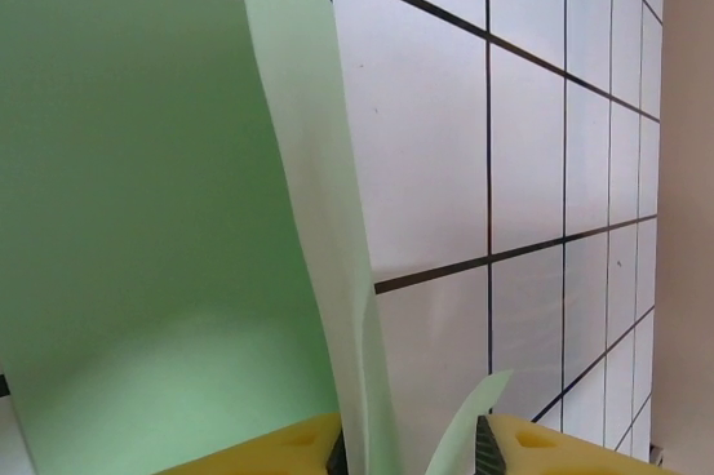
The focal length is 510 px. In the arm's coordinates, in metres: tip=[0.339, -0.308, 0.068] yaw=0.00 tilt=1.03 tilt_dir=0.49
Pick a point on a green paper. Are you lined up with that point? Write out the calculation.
Green paper: pixel (162, 331)
Spot straight below the gripper: (224, 383)
Gap right in the image ≈ -0.016 m
Gap up in the image ≈ 0.016 m
Image right, in the arm's axes = (cos(yaw), sin(yaw)) = (cos(0.00), sin(0.00)) = (1.000, 0.000)
Image up, in the arm's axes = (-sin(yaw), cos(yaw)) = (0.000, 1.000)
Move = gap right · image right + gap up · image up = -0.016 · (1.000, 0.000) + 0.016 · (0.000, 1.000) = (-0.016, 0.016) m
Goal = tip + move = (0.339, -0.308) + (-0.016, 0.016) = (0.323, -0.292) m
Length of the move = √((-0.016)² + 0.016²) = 0.023 m
Lined up (within 0.02 m)? 0.023 ≥ 0.02, so no
